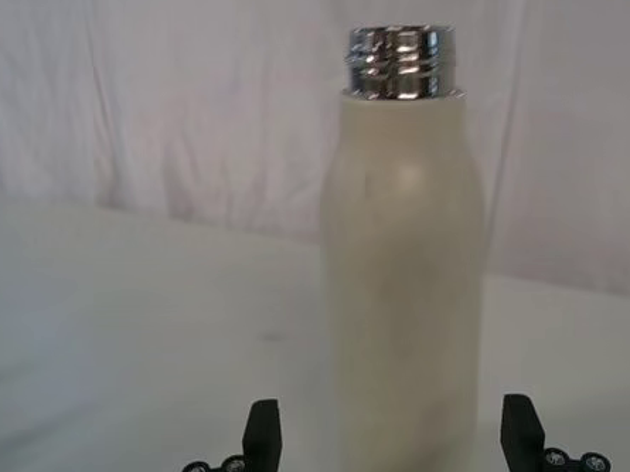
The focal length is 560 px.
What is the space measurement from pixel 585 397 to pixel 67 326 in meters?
0.402

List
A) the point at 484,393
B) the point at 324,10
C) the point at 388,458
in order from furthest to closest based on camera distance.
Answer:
the point at 324,10 → the point at 484,393 → the point at 388,458

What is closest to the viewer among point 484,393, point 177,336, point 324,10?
point 484,393

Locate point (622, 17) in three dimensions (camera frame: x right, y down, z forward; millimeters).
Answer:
(242, -173, 416)

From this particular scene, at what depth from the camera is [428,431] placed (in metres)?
0.228

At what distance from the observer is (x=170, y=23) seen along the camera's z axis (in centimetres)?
65.3

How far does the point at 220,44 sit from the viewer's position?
0.627 metres

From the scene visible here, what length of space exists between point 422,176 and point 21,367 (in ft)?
1.202

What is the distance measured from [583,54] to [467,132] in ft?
0.395

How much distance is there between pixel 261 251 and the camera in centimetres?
59.9

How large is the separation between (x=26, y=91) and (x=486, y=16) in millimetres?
656

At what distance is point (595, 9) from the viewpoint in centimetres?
42.3

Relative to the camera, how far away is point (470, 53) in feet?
1.594

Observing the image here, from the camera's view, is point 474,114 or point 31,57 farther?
point 31,57

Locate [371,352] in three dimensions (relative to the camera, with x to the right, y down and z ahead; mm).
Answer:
(22, 45, 218)

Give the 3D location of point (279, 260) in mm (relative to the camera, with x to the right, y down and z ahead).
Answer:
(-35, 24, 575)

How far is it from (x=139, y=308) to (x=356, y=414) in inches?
12.35

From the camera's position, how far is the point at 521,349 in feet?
1.296

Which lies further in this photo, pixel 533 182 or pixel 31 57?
pixel 31 57

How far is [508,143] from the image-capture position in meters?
0.498

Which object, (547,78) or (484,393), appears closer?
(484,393)

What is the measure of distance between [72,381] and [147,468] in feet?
0.380

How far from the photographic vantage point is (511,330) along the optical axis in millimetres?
418
